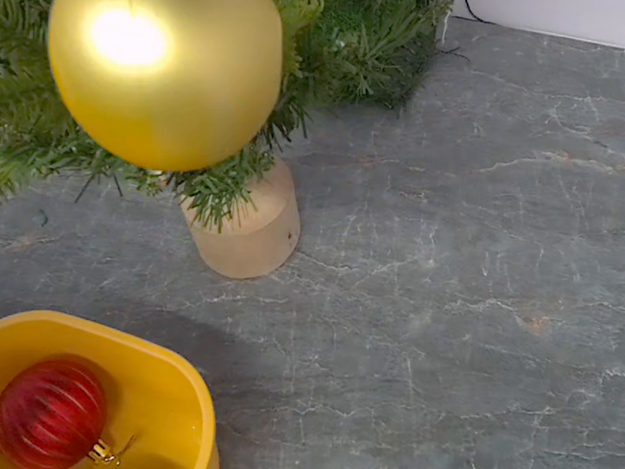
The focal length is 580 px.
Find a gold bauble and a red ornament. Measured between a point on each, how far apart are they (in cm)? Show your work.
Gold bauble: at (164, 33), depth ~ 13.1 cm
Red ornament: at (48, 410), depth ~ 31.0 cm
Difference across the image ~ 18.1 cm
Depth difference = 31.0 - 13.1 = 17.9 cm
Straight-line distance = sqrt(difference across the image**2 + depth difference**2) = sqrt(18.1**2 + 17.9**2) = 25.5 cm
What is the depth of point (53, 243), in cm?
44.4
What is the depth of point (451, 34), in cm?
58.0
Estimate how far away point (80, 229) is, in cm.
45.1
